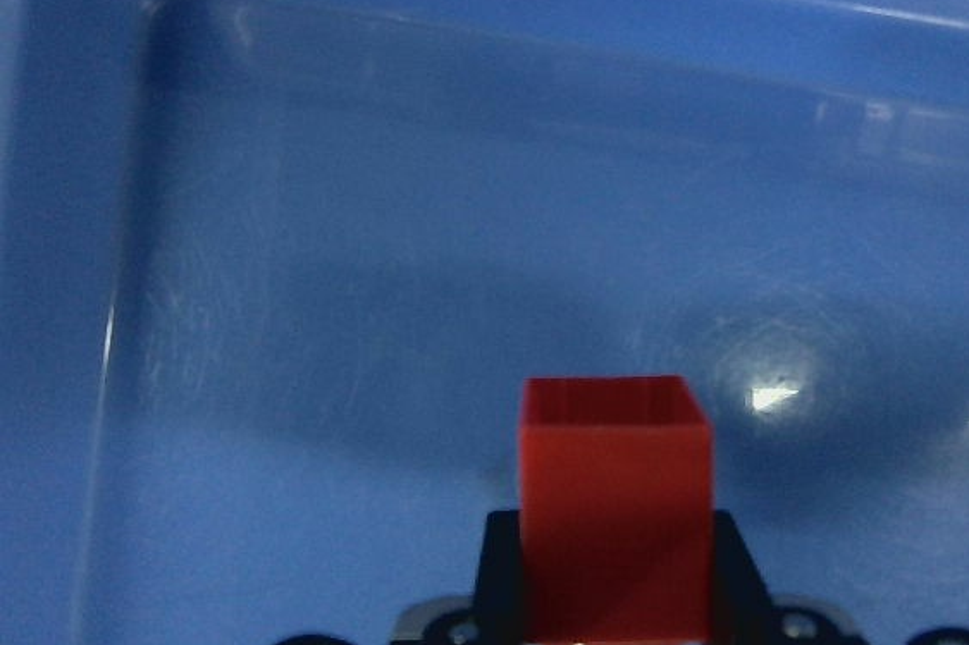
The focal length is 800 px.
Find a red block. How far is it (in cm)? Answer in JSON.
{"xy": [617, 504], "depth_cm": 14.1}
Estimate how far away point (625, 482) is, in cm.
14.1
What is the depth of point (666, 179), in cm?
20.1
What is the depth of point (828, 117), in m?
0.20
